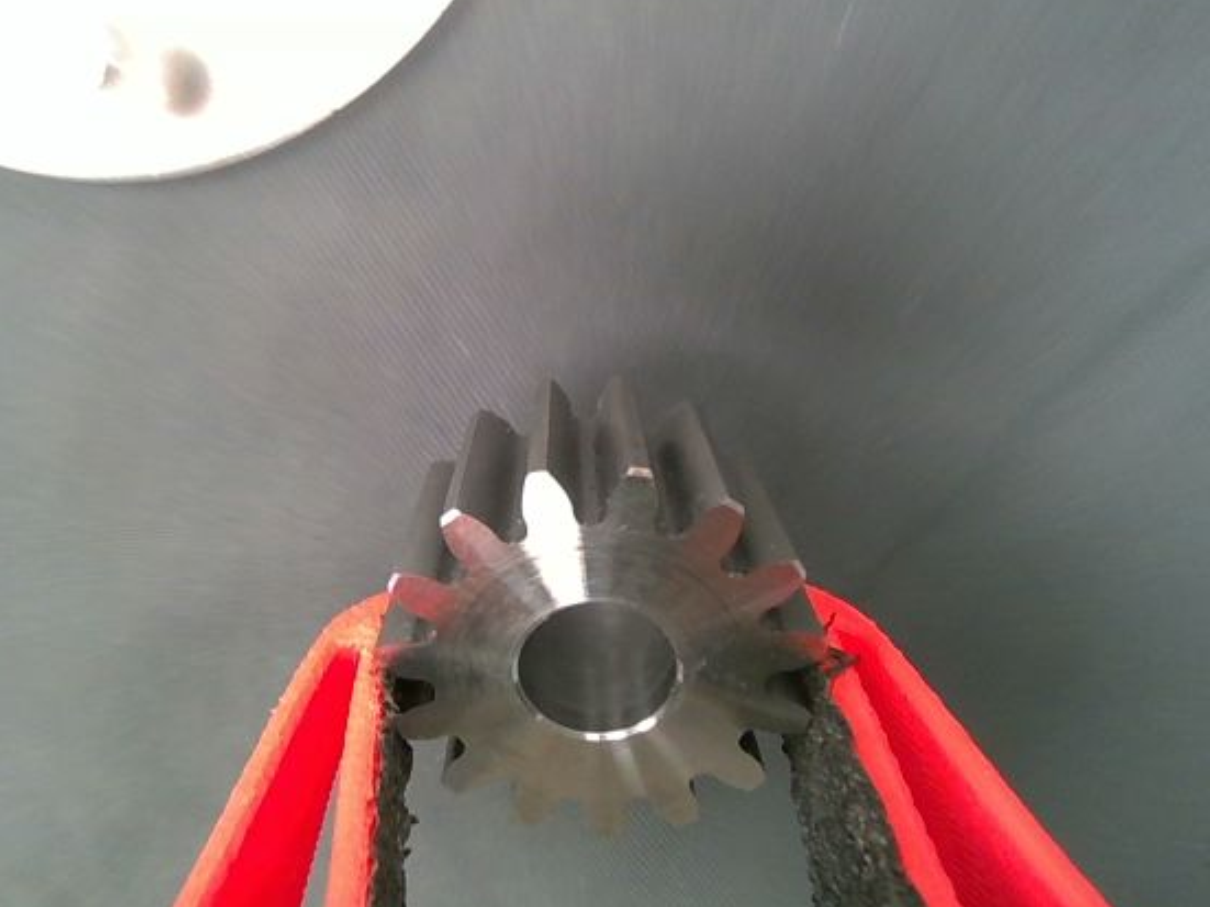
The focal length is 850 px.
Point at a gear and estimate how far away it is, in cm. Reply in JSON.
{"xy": [591, 659], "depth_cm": 7.9}
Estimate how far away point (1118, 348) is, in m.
0.123
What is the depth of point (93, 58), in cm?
11.7
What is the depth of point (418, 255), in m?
0.129
